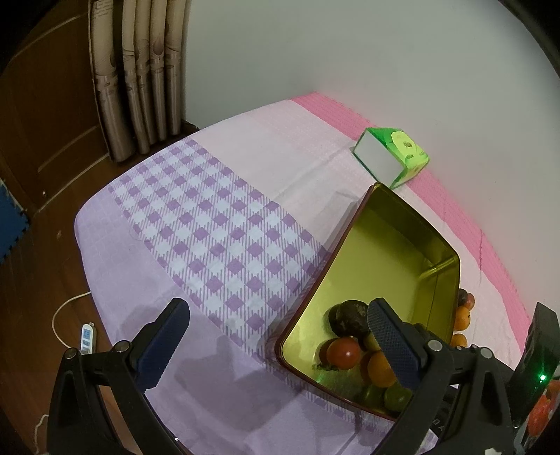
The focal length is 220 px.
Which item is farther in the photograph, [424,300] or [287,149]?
[287,149]

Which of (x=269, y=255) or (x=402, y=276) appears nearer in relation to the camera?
(x=269, y=255)

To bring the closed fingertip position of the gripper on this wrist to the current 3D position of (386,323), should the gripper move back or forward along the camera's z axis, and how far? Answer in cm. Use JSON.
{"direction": "back", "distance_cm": 4.8}

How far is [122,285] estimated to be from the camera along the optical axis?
0.16 m

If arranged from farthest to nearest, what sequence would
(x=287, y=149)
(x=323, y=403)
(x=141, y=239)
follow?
1. (x=287, y=149)
2. (x=141, y=239)
3. (x=323, y=403)

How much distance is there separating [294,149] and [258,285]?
0.700 ft

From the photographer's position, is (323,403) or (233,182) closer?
(323,403)

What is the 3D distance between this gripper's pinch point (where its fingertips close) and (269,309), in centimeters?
6.7

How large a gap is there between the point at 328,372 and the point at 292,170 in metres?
0.25

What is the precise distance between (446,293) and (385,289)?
99 millimetres

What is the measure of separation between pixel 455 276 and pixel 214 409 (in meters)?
0.32

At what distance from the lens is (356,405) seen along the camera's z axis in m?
0.12

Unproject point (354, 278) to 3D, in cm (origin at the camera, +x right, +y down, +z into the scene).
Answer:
(8.3, 4.4, 22.6)

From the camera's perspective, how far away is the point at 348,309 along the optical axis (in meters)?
0.18

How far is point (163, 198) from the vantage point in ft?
0.71

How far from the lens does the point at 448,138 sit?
13.19 inches

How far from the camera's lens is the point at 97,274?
0.16 m

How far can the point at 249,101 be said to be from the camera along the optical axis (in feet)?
2.09

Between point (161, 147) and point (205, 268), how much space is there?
3.369 ft

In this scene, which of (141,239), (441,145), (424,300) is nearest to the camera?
(141,239)

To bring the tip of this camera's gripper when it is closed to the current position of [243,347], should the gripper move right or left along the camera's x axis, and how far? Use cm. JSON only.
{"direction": "left", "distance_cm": 3.0}

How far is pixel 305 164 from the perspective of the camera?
0.30 m

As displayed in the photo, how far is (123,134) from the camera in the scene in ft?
2.31

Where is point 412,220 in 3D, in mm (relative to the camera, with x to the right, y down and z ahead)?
(179, -24, 250)

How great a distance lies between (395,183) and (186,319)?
0.34 m

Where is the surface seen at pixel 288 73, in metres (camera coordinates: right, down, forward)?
(0.028, -0.470, 0.483)

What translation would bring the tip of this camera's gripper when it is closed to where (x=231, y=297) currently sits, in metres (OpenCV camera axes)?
(-0.043, 0.019, 0.056)
